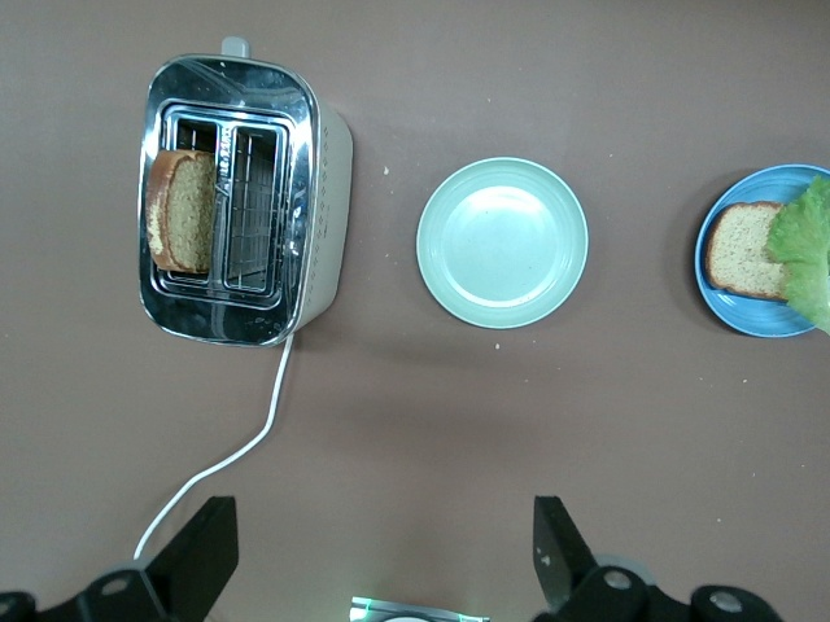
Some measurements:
- Suppose the toaster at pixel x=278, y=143 stays put and the gripper edges right from the camera's view. Does the gap between them shrink?
a) no
b) yes
- a) no
- Which half of the picture (right or left) would you mask so that the toaster disappears?
a) left
b) right
- a) left
